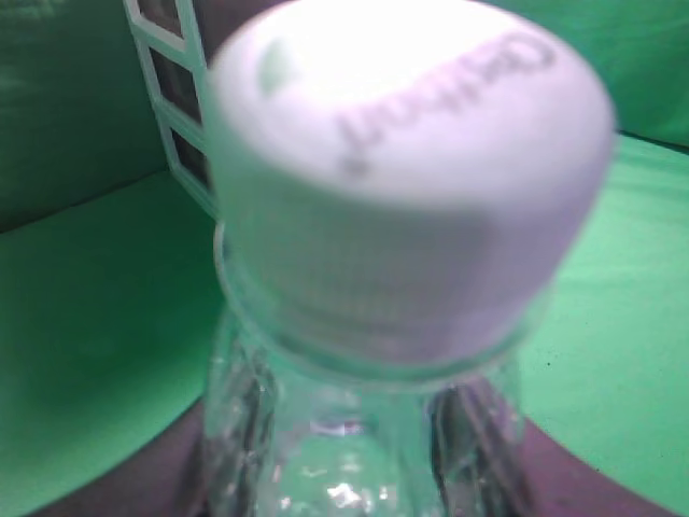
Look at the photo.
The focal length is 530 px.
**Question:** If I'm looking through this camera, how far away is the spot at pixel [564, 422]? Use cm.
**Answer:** I'd estimate 39.8cm.

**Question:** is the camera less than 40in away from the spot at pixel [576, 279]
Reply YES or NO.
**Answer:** YES.

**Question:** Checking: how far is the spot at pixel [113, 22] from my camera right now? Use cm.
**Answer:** Depth: 60.2cm.

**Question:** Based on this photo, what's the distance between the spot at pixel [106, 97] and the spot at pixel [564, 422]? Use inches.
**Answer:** I get 23.4in.

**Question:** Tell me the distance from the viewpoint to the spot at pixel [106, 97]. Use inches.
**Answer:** Maybe 25.1in.

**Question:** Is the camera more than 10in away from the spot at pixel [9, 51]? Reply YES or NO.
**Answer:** YES.

